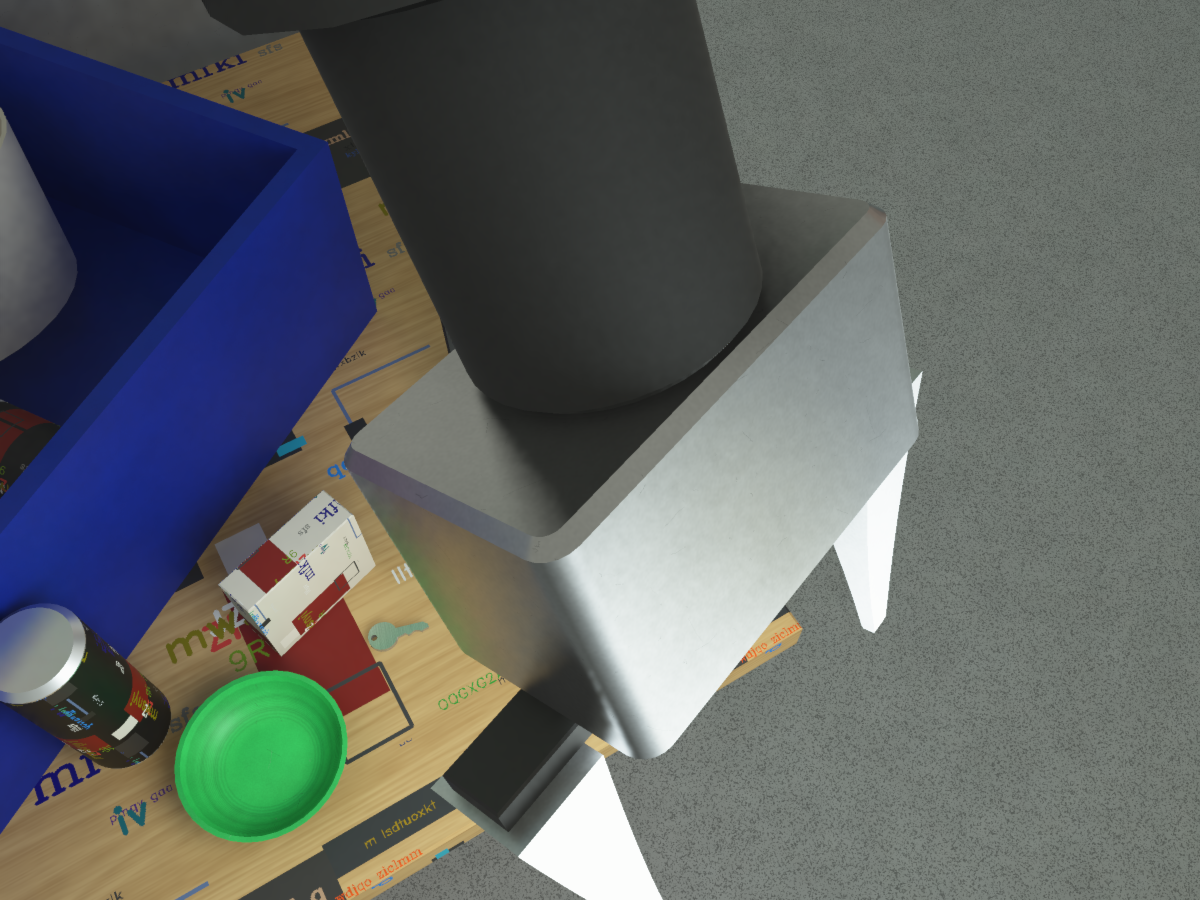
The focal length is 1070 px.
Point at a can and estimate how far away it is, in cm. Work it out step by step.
Pixel: (79, 687)
Edges: (49, 732), (106, 642)
Span in pixels = √((106 − 49)² + (732 − 642)²) = 107 px
Actual span ≈ 5.4 cm
Distance from the camera = focal length × actual span ÷ span in pixels = 1070 × 5.4 ÷ 107 = 54.0 cm
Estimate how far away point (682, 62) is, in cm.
14.2
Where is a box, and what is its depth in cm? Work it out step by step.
Pixel: (299, 572)
Edges: (247, 622), (356, 523)
Span in pixels = √((356 − 247)² + (622 − 523)²) = 147 px
Actual span ≈ 8.4 cm
Distance from the camera = focal length × actual span ÷ span in pixels = 1070 × 8.4 ÷ 147 = 61.1 cm
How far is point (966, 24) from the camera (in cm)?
194.3
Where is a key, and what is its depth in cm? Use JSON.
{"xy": [391, 634], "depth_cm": 68.0}
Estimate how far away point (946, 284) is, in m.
1.64
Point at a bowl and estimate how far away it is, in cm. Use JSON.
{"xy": [261, 756], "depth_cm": 64.0}
